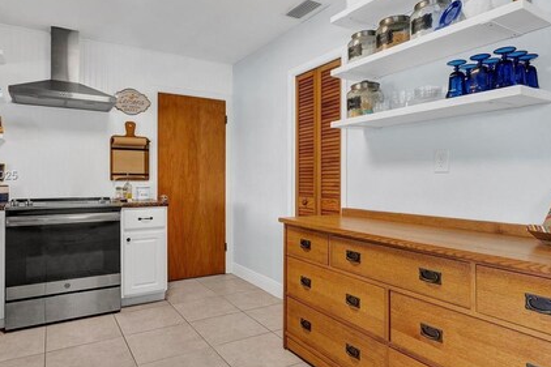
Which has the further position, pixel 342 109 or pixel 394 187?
pixel 342 109

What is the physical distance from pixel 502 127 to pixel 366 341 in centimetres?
125

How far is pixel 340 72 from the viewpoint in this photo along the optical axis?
2371 millimetres

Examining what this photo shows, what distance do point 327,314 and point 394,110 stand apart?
3.94 ft

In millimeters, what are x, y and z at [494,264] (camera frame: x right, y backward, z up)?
(770, -1343, -284)

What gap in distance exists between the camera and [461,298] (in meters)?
1.46

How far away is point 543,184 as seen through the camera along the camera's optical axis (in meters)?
1.70

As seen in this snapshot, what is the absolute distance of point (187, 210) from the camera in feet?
13.9

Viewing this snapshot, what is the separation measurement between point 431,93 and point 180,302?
2.74m

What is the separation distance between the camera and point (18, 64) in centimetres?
335

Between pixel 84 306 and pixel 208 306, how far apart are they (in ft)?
3.33

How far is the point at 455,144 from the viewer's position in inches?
81.5

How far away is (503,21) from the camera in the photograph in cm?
161

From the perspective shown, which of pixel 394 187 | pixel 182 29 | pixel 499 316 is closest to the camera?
pixel 499 316

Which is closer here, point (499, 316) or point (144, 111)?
point (499, 316)

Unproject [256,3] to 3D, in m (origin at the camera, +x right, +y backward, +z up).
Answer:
(-0.15, -2.94, 1.43)

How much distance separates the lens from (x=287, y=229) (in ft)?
8.20

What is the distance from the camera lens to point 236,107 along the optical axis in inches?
174

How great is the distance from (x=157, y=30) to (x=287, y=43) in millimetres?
1233

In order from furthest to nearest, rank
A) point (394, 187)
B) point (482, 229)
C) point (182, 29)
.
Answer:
point (182, 29) → point (394, 187) → point (482, 229)

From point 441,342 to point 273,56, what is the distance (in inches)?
118

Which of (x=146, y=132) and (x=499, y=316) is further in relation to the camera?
(x=146, y=132)

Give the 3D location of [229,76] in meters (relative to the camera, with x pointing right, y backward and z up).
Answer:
(-0.57, -4.50, 1.30)
